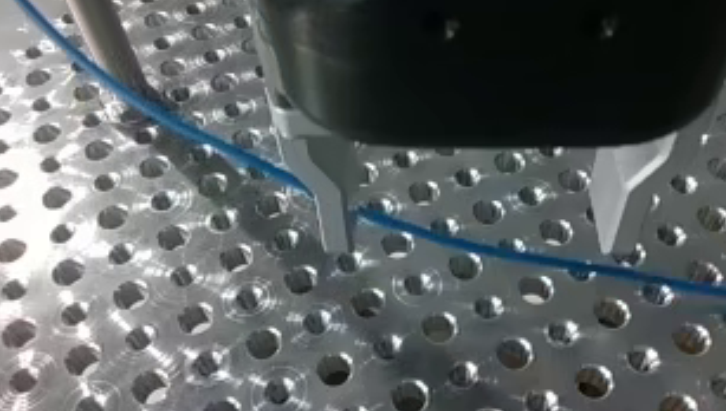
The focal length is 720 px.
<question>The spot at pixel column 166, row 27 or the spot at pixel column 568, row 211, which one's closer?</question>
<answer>The spot at pixel column 568, row 211 sits closer.</answer>
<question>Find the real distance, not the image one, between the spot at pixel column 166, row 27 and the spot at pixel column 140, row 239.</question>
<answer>Just about 9 cm.</answer>
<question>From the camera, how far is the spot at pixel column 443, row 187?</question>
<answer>About 21 cm.</answer>
